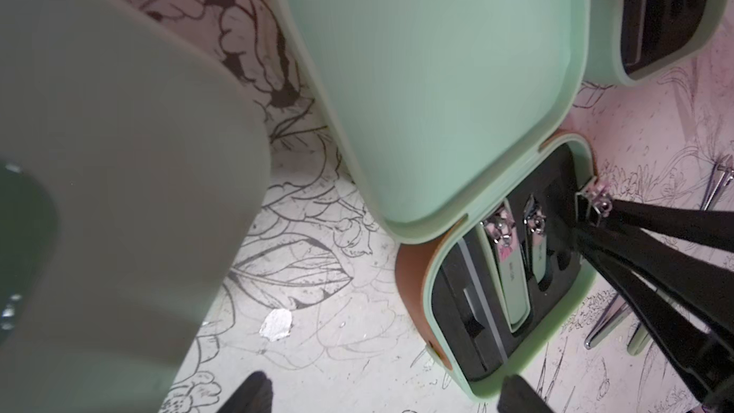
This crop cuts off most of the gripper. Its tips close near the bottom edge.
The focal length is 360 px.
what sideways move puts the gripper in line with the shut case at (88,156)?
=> 5.5 centimeters left
